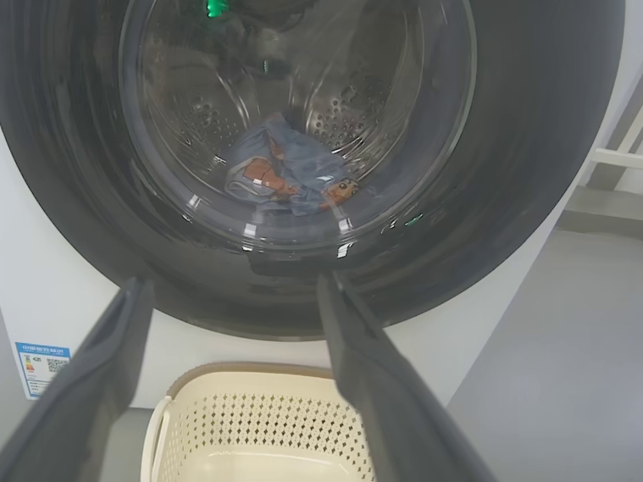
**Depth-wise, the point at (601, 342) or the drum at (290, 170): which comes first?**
drum at (290, 170)

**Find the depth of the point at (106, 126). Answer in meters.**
0.334

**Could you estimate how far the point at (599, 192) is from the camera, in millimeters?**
1665

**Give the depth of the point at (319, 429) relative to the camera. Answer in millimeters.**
565

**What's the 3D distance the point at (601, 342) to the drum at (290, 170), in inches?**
34.0

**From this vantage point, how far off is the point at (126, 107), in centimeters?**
34.0

